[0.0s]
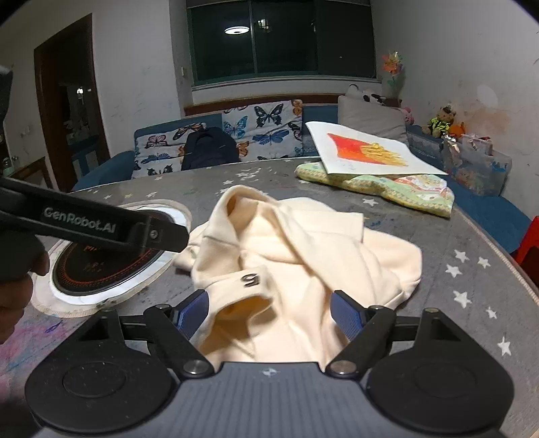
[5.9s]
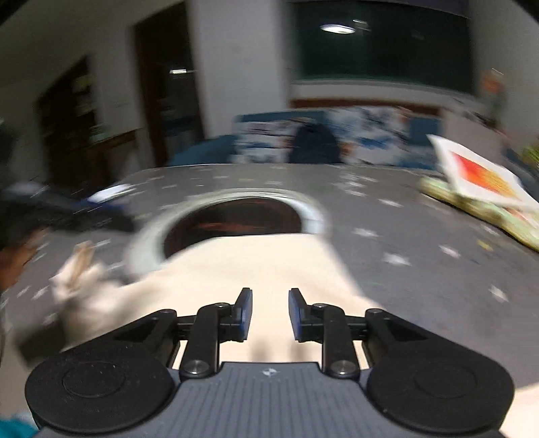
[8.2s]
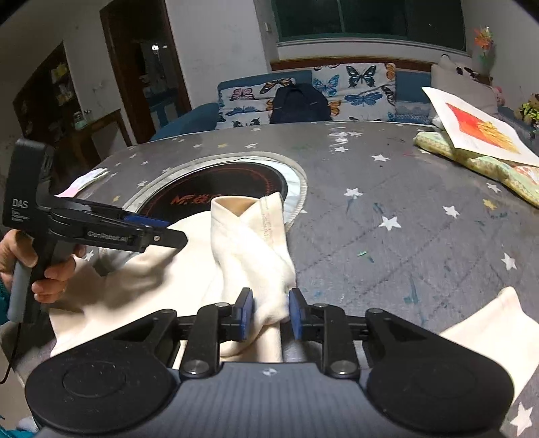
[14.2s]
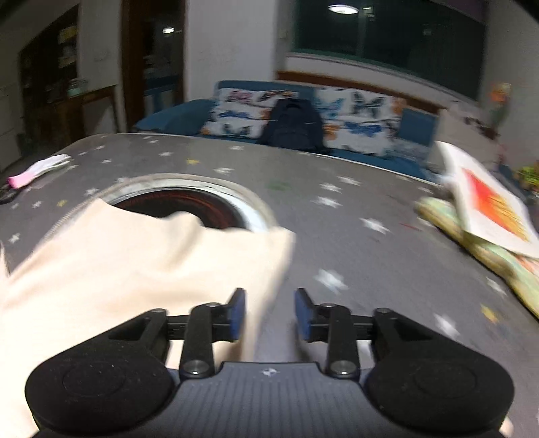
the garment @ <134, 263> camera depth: 0.224 meters
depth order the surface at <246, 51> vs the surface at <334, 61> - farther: the surface at <334, 61>
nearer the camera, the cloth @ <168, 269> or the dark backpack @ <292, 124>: the cloth
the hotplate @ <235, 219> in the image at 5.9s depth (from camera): 0.415 meters
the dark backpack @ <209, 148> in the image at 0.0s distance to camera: 1.557 meters
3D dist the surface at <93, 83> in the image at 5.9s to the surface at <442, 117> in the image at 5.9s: 3.999 meters
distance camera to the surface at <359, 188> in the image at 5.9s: 0.459 meters
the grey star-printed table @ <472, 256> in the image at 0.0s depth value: 0.247 meters
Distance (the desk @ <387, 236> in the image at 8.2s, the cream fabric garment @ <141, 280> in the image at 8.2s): 0.251 meters
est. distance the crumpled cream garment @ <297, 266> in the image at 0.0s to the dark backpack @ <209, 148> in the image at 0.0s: 1.501 meters
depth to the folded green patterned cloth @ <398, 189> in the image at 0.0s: 0.380 meters
